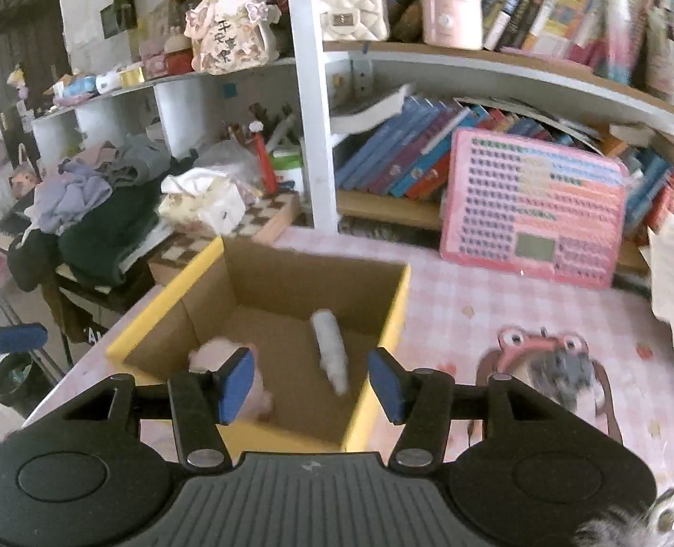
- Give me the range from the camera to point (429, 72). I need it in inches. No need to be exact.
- 26 in
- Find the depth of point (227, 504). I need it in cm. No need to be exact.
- 4 cm
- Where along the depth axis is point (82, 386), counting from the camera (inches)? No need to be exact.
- 15 in
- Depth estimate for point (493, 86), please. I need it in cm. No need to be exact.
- 60 cm
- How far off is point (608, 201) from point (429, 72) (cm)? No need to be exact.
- 44 cm
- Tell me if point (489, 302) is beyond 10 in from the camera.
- yes
